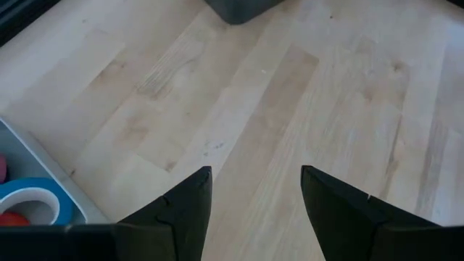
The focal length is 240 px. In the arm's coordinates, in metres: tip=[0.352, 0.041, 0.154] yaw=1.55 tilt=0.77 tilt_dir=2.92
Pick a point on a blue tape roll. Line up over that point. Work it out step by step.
Blue tape roll: at (30, 188)
Going straight down, the gripper lands at: (216, 207)
Offset right in the picture ≈ -0.165 m
Offset up in the picture ≈ 0.010 m
Picture right, in the arm's axes = (cos(yaw), sin(yaw)) = (cos(1.55), sin(1.55)) = (0.021, 1.000)
Picture up, in the arm's axes = (-sin(yaw), cos(yaw)) = (-1.000, 0.021)
Move = offset right · picture right + offset up · picture up = -0.165 · (0.021, 1.000) + 0.010 · (-1.000, 0.021) = (-0.013, -0.165) m
New position = tip + move = (0.352, 0.041) + (-0.013, -0.165) = (0.339, -0.124) m
Length of the move = √((-0.013)² + (-0.165)²) = 0.166 m
Lined up already (within 0.02 m)? 0.166 ≥ 0.02, so no
